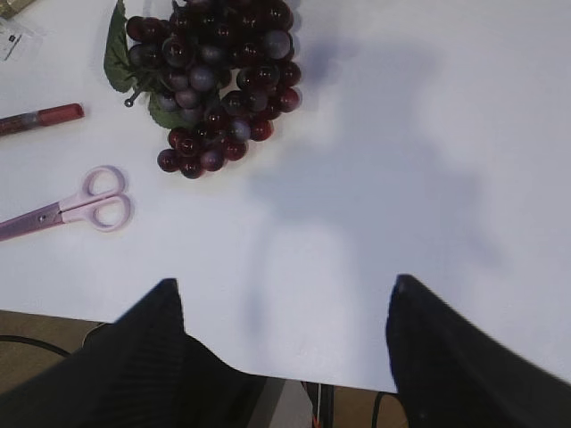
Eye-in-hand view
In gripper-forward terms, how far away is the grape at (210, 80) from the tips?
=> around 21.4 centimeters
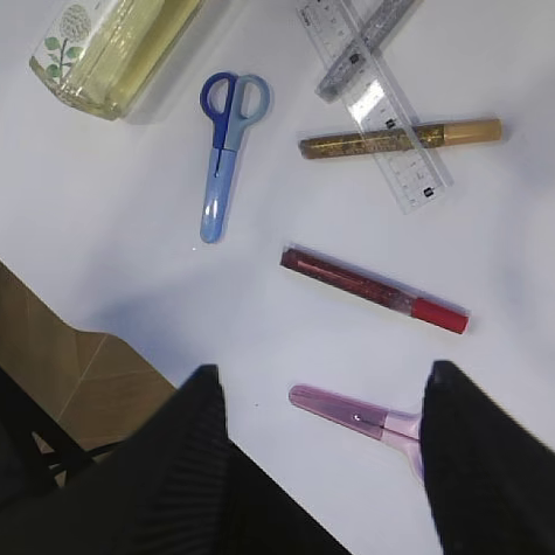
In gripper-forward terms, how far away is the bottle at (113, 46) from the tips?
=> around 33.8 centimeters
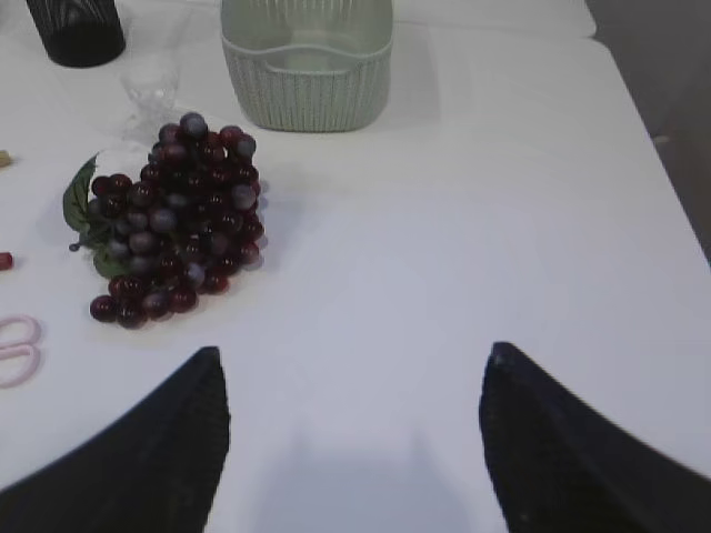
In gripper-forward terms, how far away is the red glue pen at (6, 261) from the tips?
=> around 26.6 centimeters
